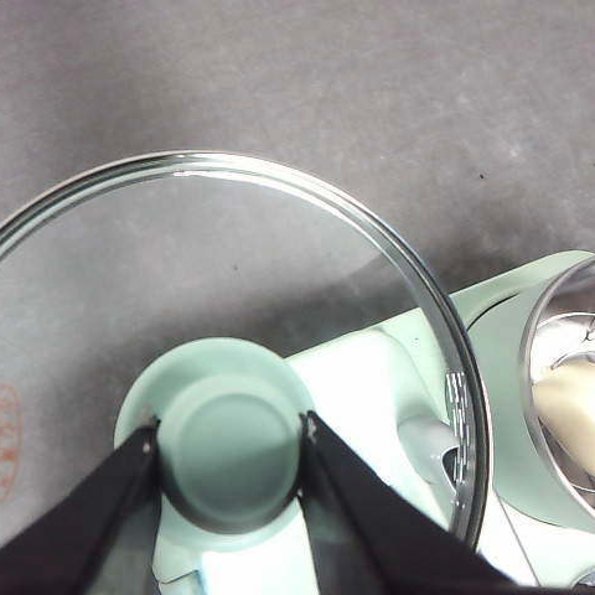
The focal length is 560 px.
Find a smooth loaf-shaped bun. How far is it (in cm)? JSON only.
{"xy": [575, 397], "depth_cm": 30.8}
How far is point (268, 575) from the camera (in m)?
0.31
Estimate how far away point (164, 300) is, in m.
0.43
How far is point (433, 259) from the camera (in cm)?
45.1
